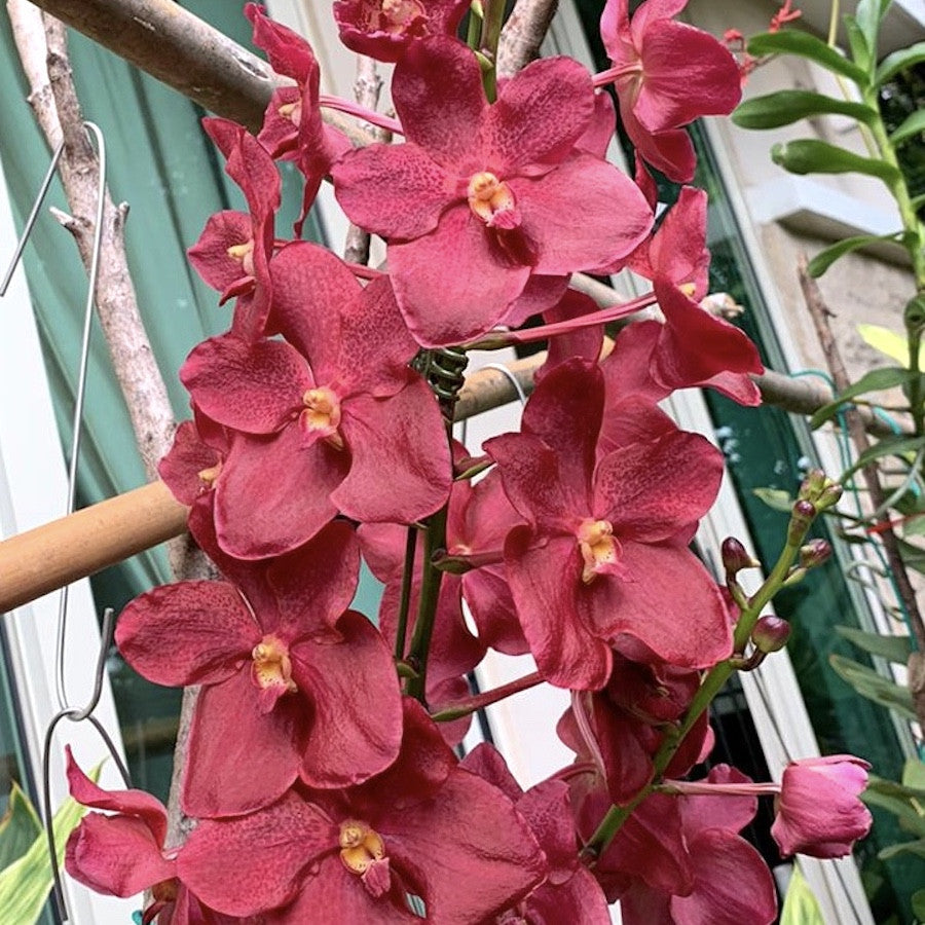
- What's the span of the pink orchid bloom near (x=607, y=539) along its longest direction, in centimeters? Answer in a sentence.
- The object referred to as the pink orchid bloom near (x=607, y=539) is roughly 7.6 centimetres long.
- Jaw opening for the pink orchid bloom near (x=607, y=539), in centimeters? Answer in a sentence.
- The breadth of the pink orchid bloom near (x=607, y=539) is about 5.3 centimetres.
- Hey, how wide's the green flower stem near (x=701, y=694), in centimeters? Answer in a sentence.
- The physical width of the green flower stem near (x=701, y=694) comes out to 0.4 centimetres.
- The yellow orchid lip near (x=596, y=547): how wide, in centimeters? Answer in a sentence.
- To fit around the yellow orchid lip near (x=596, y=547), the fingers should spread 1.0 centimetres.
- Using depth, how far is the pink orchid bloom near (x=607, y=539) from the yellow orchid lip near (x=596, y=547), in centimeters? Answer in a sentence.
- The estimated distance from the yellow orchid lip near (x=596, y=547) to the pink orchid bloom near (x=607, y=539) is 0.4 centimetres.
